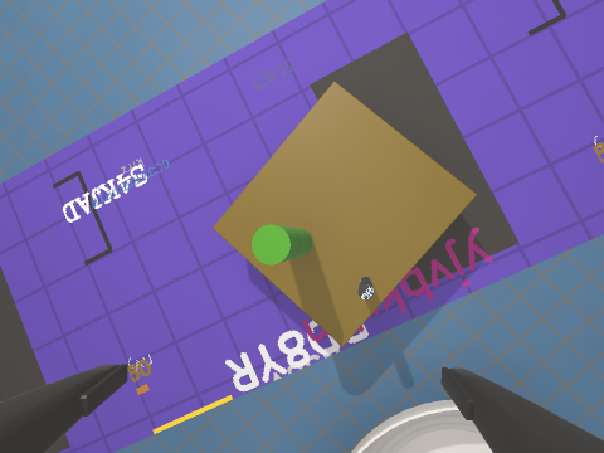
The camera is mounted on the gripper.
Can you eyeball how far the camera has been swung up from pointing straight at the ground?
11°
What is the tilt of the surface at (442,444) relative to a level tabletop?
0°
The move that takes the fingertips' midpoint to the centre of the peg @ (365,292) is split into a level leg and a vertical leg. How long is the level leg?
2.9cm
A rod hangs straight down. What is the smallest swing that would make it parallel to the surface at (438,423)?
58°
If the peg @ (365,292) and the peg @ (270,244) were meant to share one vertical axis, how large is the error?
4.3cm
